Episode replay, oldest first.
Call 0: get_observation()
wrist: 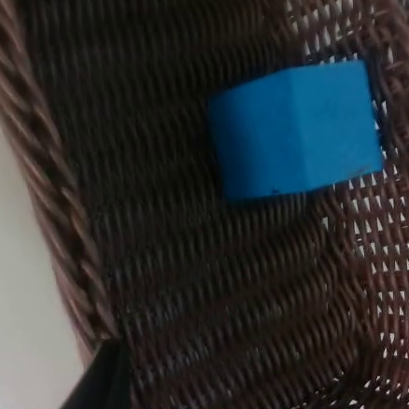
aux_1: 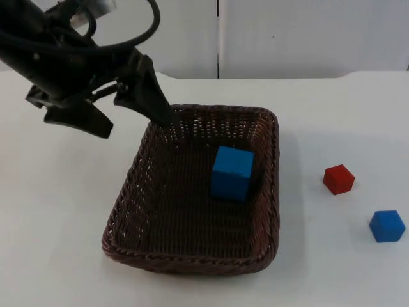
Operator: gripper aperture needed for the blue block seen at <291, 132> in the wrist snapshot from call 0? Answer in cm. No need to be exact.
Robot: Close to 5 cm.
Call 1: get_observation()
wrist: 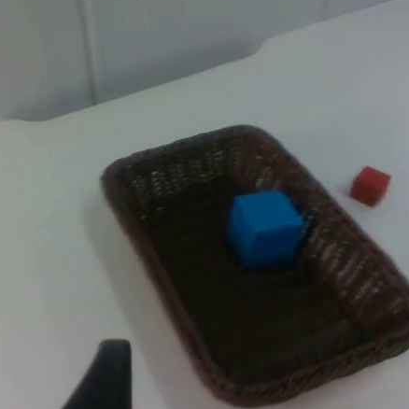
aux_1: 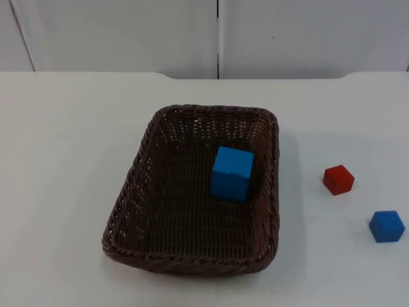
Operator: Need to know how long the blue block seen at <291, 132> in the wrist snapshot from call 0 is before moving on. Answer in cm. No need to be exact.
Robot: Estimated 8 cm.
